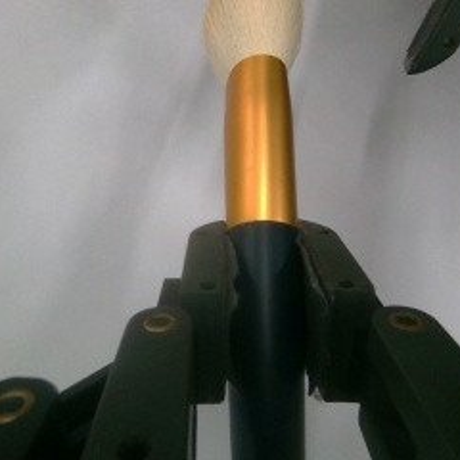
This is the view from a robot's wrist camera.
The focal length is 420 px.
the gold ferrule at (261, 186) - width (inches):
0.6
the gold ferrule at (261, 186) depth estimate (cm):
8.3
